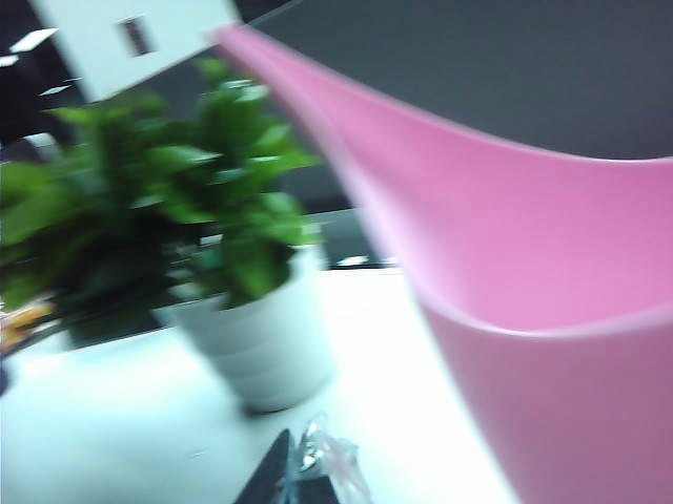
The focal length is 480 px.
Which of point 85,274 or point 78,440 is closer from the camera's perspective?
point 85,274

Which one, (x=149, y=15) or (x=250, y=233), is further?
(x=149, y=15)

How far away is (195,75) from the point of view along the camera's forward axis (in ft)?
2.681

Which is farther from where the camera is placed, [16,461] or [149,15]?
[149,15]

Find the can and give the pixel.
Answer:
[547, 348]

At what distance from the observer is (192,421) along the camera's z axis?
0.462 metres

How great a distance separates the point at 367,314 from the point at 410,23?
0.346 metres

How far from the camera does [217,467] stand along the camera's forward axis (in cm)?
39.0

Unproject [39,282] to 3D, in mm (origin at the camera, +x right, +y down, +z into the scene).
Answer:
(-185, 20, 293)

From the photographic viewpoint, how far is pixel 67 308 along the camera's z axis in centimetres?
30.4

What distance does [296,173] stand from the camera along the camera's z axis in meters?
0.806

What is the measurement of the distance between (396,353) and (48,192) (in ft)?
1.010

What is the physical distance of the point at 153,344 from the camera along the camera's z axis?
657mm

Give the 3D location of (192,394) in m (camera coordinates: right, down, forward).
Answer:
(-0.158, 0.152, 0.507)

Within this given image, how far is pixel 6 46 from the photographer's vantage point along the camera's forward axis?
2.487 m

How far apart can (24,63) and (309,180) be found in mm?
2445

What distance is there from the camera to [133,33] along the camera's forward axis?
7.272 feet

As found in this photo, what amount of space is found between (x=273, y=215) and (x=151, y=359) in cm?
41.1
